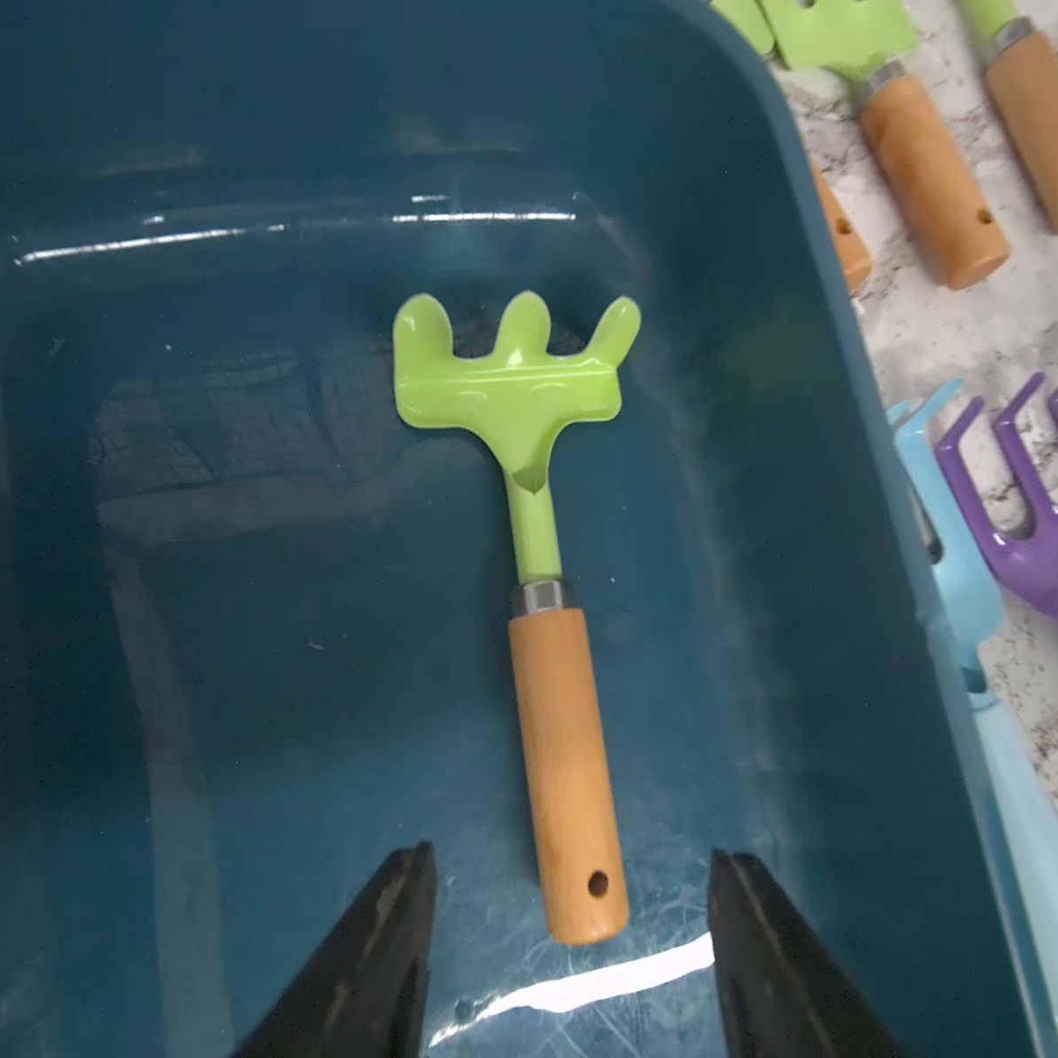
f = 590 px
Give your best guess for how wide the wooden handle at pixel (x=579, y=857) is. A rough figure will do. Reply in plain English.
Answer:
Looks like 22 mm.
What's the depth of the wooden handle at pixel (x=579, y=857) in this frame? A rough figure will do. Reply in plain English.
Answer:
Approximately 156 mm.
